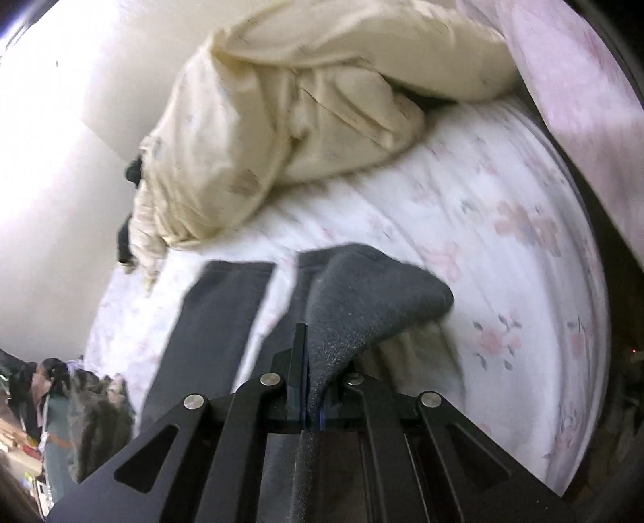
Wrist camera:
The camera is separated from pixel (346, 151) by 32.4 cm.
The distance from the camera to pixel (255, 132) is 31.7 cm.
The estimated depth of pixel (351, 153) from the camera is 32.5 cm.
